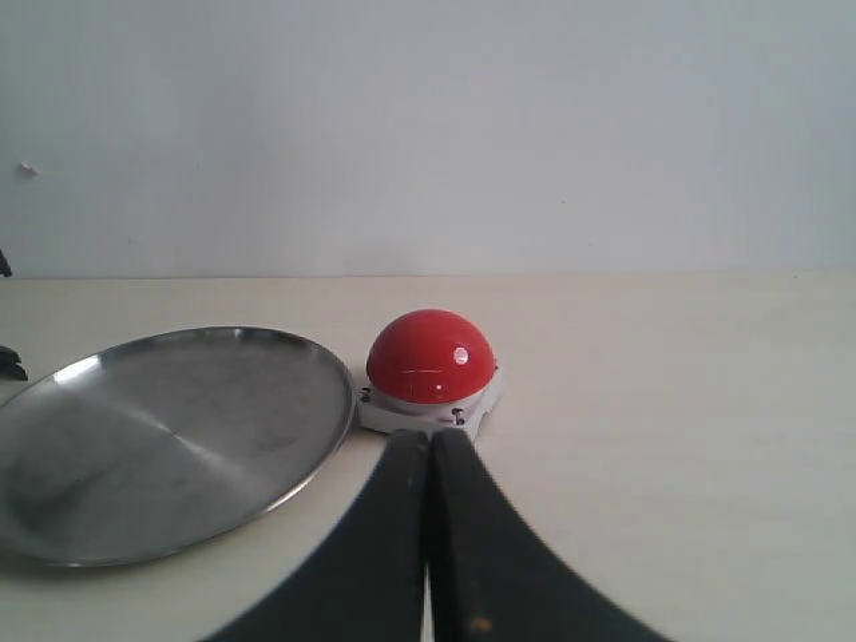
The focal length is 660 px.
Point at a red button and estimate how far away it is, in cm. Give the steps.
Position in the image: (430, 357)
Opposite edges: (369, 356), (494, 356)
Span in pixels = 494 − 369 = 125 px
Physical span ≈ 8.9 cm
Distance from the camera = focal length × physical span / span in pixels = 660 × 8.9 / 125 = 47.0 cm
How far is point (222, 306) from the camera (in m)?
0.682
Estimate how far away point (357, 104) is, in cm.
64.4
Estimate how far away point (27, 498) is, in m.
0.426
